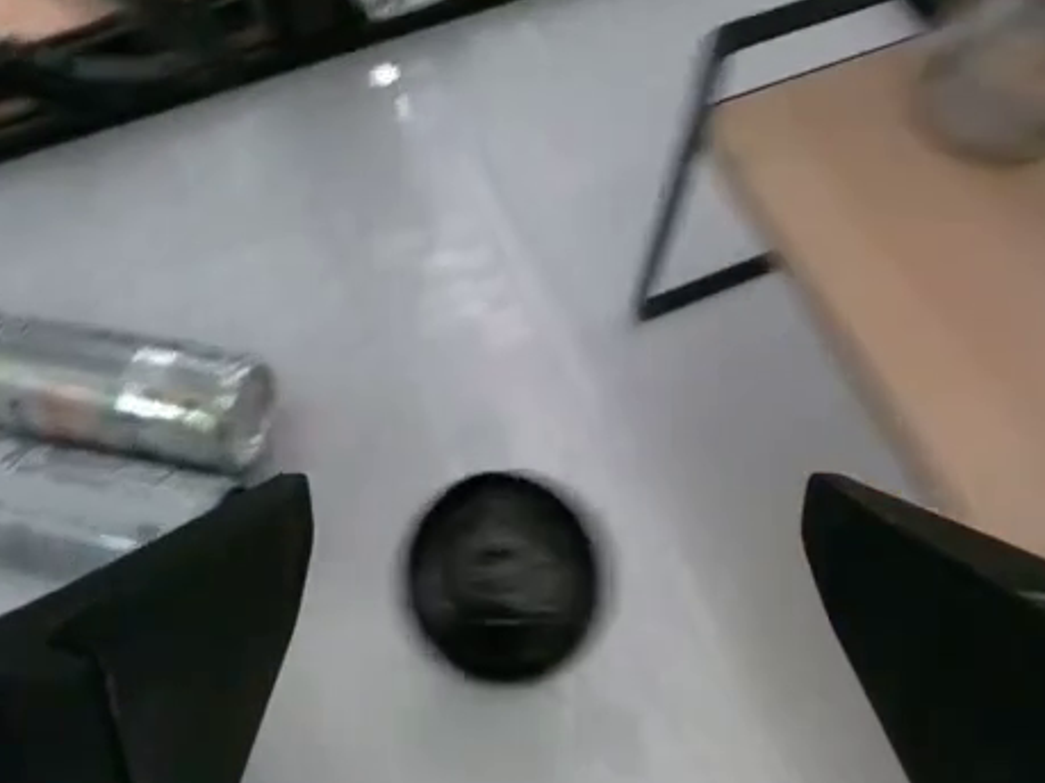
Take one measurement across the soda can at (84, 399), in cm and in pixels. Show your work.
True span ≈ 5.3 cm
Opposite edges: (77, 443), (98, 328)
Span in the image = √((98 - 77)² + (443 - 328)²) = 117 px
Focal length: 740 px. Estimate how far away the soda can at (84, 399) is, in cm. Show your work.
Depth = focal length × true span / span in the image = 740 × 5.3 / 117 = 33.5 cm
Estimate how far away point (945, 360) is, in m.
0.222
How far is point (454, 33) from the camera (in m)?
0.482
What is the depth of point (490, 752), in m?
0.318
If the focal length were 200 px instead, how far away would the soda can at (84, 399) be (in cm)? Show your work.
Depth = focal length × true span / span in the image = 200 × 5.3 / 117 = 9.1 cm
